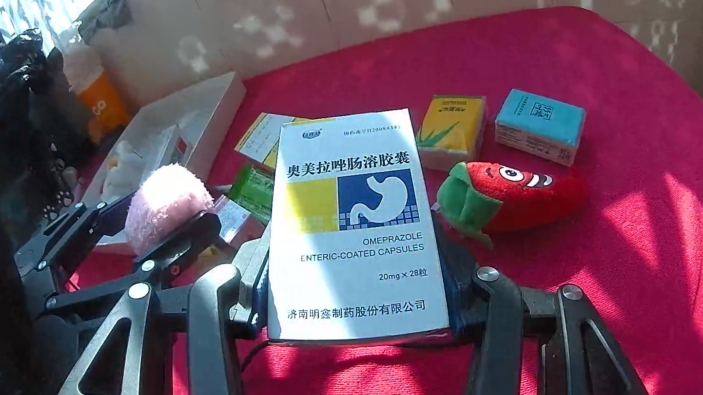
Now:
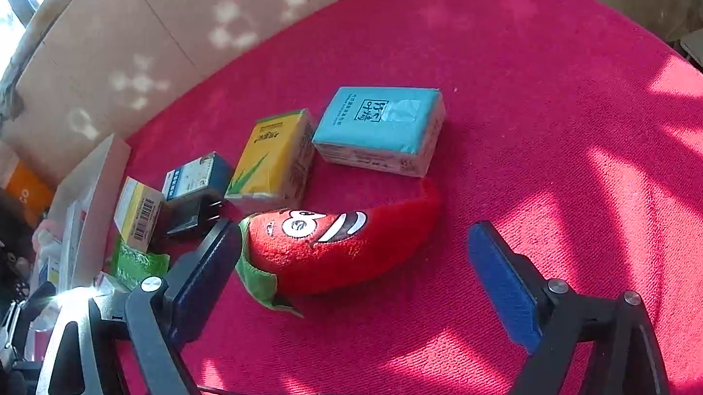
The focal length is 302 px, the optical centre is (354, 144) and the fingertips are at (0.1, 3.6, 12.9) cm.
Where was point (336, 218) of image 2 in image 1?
[532, 175]
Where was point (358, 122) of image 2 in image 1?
[532, 117]
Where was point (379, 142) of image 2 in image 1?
[549, 133]
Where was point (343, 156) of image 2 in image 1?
[515, 139]
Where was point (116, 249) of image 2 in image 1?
[242, 176]
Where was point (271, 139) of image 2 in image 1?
[458, 112]
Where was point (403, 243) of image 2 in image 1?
[568, 203]
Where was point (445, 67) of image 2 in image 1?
[576, 96]
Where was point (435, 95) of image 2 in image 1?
[582, 113]
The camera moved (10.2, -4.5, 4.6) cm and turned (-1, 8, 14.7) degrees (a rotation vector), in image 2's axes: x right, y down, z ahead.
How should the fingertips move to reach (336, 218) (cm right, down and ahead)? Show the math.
Same point in image 1: (532, 175)
Lens distortion: too large to triangulate
Depth by eye ~ 13.9 cm
Right of the camera = (x - centre x) * depth / focal length = (336 - 354) * 13.9 / 302 = -0.8 cm
Down from the camera = (y - centre y) * depth / focal length = (218 - 144) * 13.9 / 302 = 3.4 cm
Offset = (right, down, depth) - fingertips = (-0.8, 3.4, 13.9) - (0.1, 3.6, 12.9) = (-0.9, -0.2, 1.0) cm
Would the fingertips close on that exact spot? maybe
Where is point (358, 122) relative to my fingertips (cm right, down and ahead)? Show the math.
Same point in image 1: (532, 117)
Lens distortion: too large to triangulate
Depth by eye ~ 18.2 cm
Right of the camera = (x - centre x) * depth / focal length = (358 - 354) * 18.2 / 302 = 0.2 cm
Down from the camera = (y - centre y) * depth / focal length = (122 - 144) * 18.2 / 302 = -1.3 cm
Offset = (right, down, depth) - fingertips = (0.2, -1.3, 18.2) - (0.1, 3.6, 12.9) = (0.1, -4.9, 5.3) cm
Would the fingertips close on that exact spot? no
